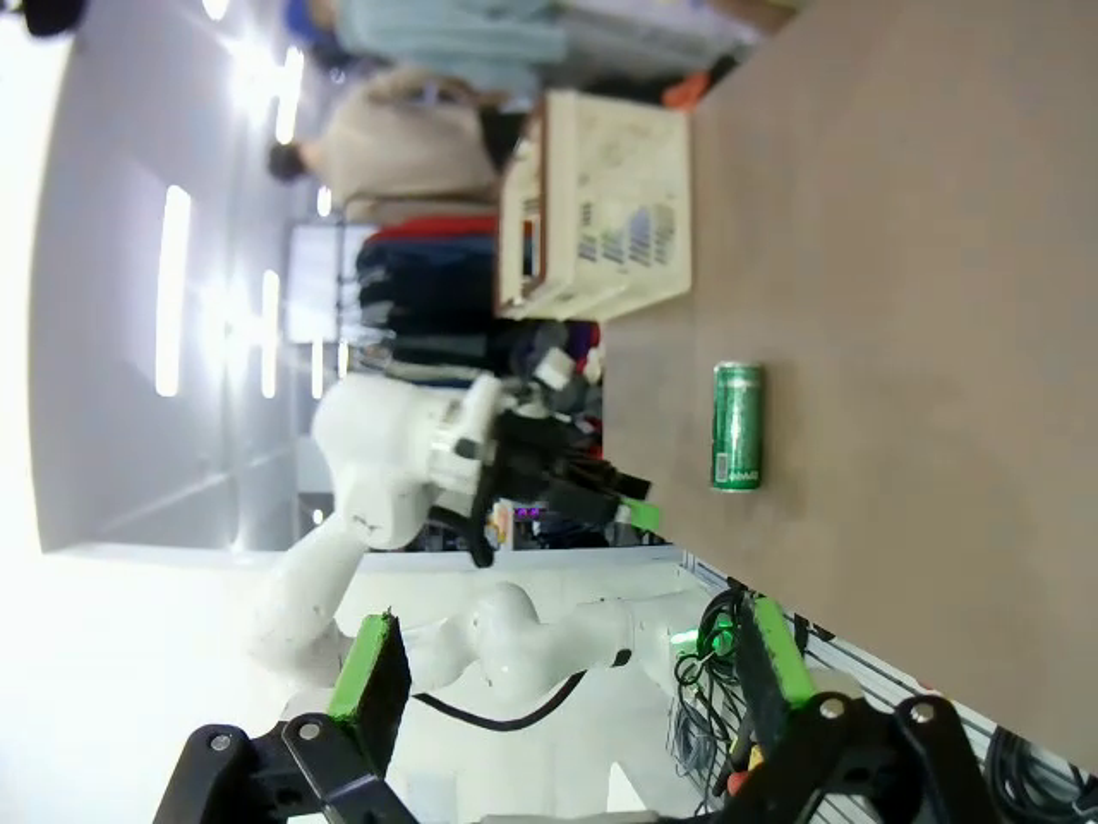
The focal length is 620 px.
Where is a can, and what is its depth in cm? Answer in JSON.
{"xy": [738, 428], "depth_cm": 60.5}
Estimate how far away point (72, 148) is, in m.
1.53
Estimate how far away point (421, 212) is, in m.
2.03
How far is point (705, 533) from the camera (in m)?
0.75
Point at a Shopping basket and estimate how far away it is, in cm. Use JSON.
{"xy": [601, 206], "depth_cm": 73.1}
